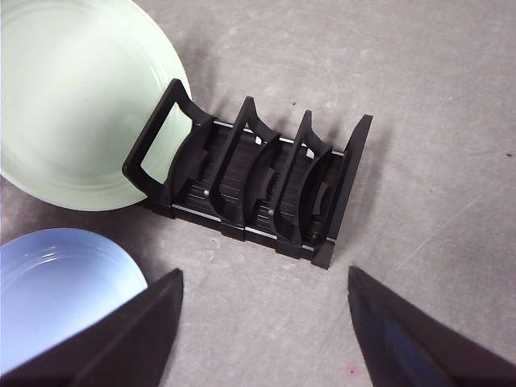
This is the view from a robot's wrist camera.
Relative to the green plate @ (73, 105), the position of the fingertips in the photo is lower.
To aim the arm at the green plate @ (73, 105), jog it 6.8 in left and 1.0 in up.
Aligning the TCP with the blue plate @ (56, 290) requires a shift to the left.
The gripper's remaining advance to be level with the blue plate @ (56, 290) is 7.0 in.
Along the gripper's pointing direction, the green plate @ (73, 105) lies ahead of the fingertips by 9.1 in.
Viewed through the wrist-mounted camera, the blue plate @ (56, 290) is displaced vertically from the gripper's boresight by 5.3 in down.
